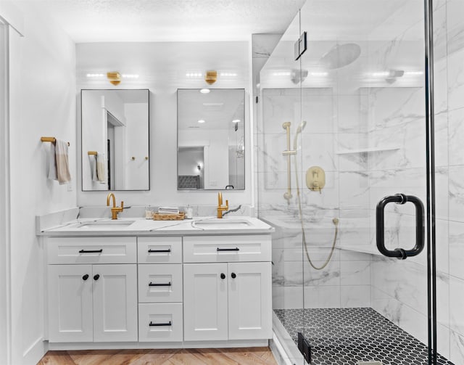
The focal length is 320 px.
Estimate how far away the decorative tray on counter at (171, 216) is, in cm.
270.3
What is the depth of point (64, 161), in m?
2.316
